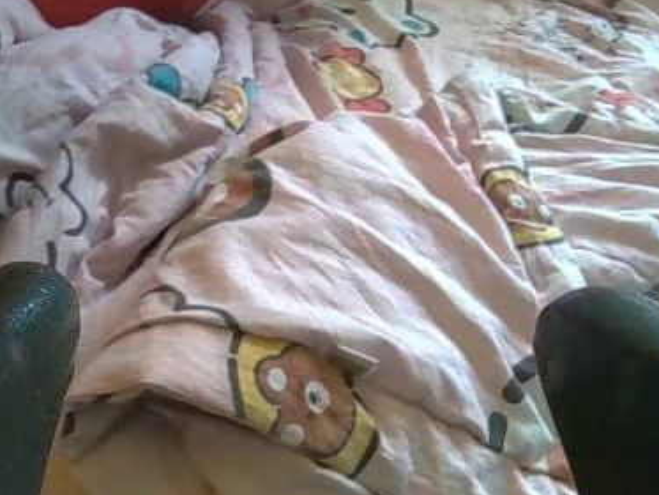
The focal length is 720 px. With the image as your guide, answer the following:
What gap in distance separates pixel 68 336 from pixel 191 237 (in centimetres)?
25.8

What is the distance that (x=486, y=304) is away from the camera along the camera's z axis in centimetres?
39.1

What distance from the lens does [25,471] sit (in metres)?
0.08

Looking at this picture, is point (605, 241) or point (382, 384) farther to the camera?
point (605, 241)

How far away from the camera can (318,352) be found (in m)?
0.31

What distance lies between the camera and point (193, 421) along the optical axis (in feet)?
0.93

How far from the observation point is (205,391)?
0.899ft

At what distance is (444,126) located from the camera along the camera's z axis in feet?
1.74

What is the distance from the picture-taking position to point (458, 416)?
33.7 cm

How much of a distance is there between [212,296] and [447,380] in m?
0.12

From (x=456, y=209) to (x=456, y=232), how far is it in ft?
0.14

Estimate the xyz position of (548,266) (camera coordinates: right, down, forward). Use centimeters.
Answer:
(12.8, 1.1, 43.3)

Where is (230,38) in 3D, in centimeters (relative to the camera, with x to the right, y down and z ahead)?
(-9.2, -19.1, 65.1)

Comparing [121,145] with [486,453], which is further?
[121,145]

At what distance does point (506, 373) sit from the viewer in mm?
364

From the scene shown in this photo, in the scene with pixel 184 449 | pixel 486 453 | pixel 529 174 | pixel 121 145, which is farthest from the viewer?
pixel 529 174

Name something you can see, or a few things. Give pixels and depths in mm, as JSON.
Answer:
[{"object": "hanging blanket", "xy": [288, 258], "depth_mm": 344}]

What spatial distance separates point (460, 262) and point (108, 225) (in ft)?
0.66
